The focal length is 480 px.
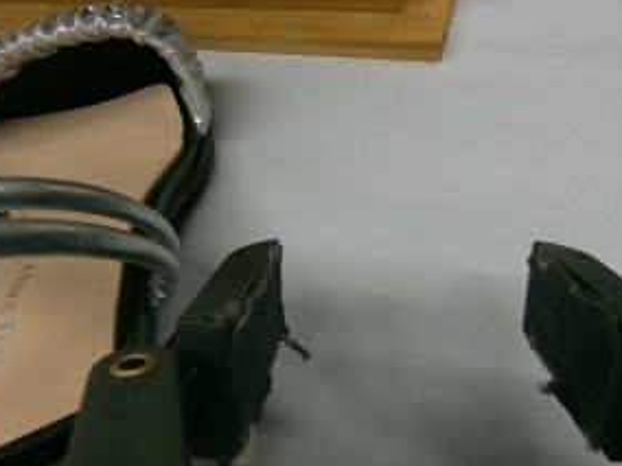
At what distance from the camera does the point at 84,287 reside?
0.107 m

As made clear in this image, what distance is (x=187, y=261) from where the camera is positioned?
0.163 metres

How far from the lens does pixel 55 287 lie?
4.26 inches

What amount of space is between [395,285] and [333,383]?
3.4cm

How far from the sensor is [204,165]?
17.7 centimetres

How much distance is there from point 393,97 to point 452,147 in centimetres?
3.7

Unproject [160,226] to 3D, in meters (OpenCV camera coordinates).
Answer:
(-0.030, -0.001, 0.100)

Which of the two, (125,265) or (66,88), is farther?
(66,88)

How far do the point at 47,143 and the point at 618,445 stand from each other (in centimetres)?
20.4

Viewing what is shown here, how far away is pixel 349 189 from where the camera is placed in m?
0.168

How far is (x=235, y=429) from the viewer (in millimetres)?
71

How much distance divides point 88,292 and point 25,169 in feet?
0.338

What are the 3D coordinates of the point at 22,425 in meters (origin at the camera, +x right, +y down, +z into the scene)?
(-0.048, 0.033, 0.085)

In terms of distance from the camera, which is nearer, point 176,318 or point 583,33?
point 176,318

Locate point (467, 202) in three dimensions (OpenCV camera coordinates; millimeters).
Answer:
(52, -10, 154)

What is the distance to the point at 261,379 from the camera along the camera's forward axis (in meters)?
0.083

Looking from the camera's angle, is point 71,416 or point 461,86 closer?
point 71,416

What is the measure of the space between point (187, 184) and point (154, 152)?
2.1 cm

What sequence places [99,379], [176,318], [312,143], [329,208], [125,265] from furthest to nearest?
1. [312,143]
2. [329,208]
3. [176,318]
4. [125,265]
5. [99,379]

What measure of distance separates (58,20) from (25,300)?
10.7 cm

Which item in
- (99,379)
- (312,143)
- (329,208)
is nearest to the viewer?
(99,379)

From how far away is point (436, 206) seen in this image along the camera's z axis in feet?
0.509

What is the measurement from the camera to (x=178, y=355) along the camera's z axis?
0.070 meters
